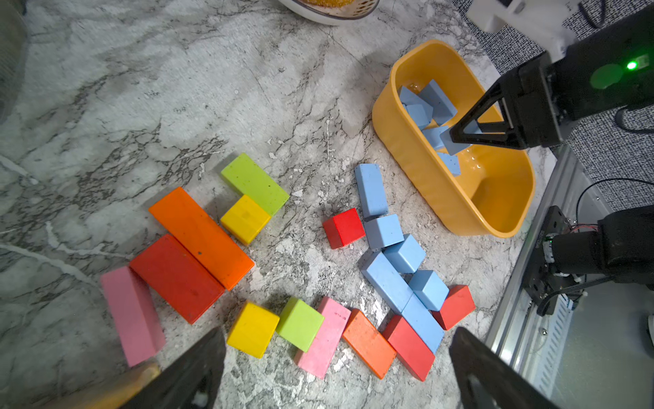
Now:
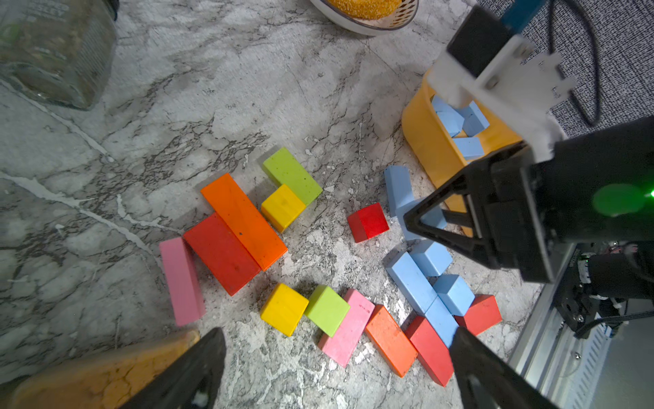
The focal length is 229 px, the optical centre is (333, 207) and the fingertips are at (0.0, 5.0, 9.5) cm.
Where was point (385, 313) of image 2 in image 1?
[362, 317]
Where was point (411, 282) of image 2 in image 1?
[386, 282]
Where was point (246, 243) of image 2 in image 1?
[206, 262]
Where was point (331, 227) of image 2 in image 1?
[301, 234]
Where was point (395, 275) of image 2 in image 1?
[371, 277]
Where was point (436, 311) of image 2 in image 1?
[413, 308]
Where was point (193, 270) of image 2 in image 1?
[145, 299]
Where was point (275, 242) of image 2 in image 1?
[240, 258]
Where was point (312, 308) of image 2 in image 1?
[283, 324]
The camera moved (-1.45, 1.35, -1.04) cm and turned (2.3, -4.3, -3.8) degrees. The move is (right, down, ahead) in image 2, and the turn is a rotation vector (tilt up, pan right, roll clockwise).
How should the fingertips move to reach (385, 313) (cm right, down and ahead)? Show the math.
In image 1: (362, 317)
Lens distortion: small
Without the rotation = (362, 317) rotated by (-2.3, 4.3, 3.8) degrees = (372, 332)
Disparity in y = 332 - 313 = 19 px
Pixels from centre = 332 - 207 = 125 px
Depth = (focal length * move down - pixels from centre * move ahead) / disparity = (229 * 1.35 - 125 * (-1.04)) / 19 = (309.15 - (-130)) / 19 = 439.15 / 19 = 23.1 cm
Right of the camera ≈ 5.2 cm
Down from the camera ≈ 10.0 cm
From the fingertips = (right, down, depth) - fingertips = (5.2, 10.0, 23.1) - (0.0, 5.0, 9.5) = (5.2, 5.0, 13.6) cm
Between the fingers? no
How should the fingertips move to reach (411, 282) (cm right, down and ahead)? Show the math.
In image 1: (386, 282)
Lens distortion: small
Without the rotation = (386, 282) rotated by (-2.3, 4.3, 3.8) degrees = (400, 298)
Disparity in y = 298 - 282 = 16 px
Pixels from centre = 298 - 207 = 91 px
Depth = (focal length * move down - pixels from centre * move ahead) / disparity = (229 * 1.35 - 91 * (-1.04)) / 16 = (309.15 - (-94.64)) / 16 = 403.79 / 16 = 25.2 cm
Right of the camera ≈ 8.5 cm
Down from the camera ≈ 7.6 cm
From the fingertips = (right, down, depth) - fingertips = (8.5, 7.6, 25.2) - (0.0, 5.0, 9.5) = (8.5, 2.6, 15.7) cm
Between the fingers? no
